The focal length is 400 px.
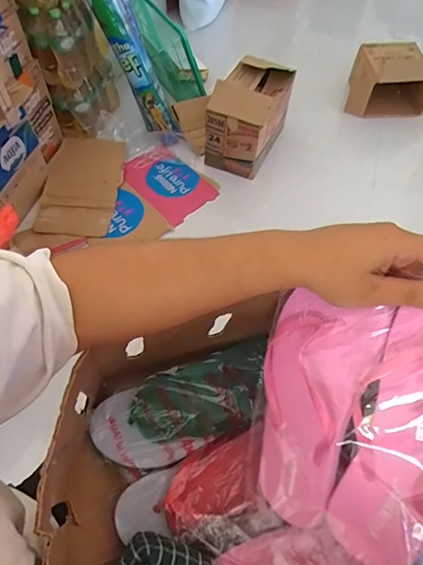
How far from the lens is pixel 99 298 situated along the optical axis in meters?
0.298

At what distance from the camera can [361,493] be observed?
0.345 metres

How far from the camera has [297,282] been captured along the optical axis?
31.7 centimetres

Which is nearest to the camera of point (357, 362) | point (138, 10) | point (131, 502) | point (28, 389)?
point (28, 389)

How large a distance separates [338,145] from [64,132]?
122.7 centimetres

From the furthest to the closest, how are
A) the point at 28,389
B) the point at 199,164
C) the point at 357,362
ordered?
the point at 199,164 > the point at 357,362 > the point at 28,389

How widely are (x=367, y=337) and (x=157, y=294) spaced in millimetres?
172

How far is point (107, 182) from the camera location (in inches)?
58.38

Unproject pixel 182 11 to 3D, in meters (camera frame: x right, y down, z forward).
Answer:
(-0.145, -1.354, 2.023)

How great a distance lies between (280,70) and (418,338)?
148.6cm

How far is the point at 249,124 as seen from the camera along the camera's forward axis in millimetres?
1350

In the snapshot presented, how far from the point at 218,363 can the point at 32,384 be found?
253 millimetres

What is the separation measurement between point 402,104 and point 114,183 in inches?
51.59

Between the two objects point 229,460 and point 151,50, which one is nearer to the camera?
point 229,460

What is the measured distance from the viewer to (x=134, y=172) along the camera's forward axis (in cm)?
156.5

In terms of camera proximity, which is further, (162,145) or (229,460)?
(162,145)

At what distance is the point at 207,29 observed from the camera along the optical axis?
2158mm

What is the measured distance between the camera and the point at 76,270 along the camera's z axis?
0.299 m

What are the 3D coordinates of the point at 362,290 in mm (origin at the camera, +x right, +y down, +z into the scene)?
(115, 6, 307)

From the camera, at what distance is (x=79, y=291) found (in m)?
0.296

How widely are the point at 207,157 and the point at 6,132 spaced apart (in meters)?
0.689

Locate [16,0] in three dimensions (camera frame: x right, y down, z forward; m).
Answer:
(-0.635, -0.918, 1.322)
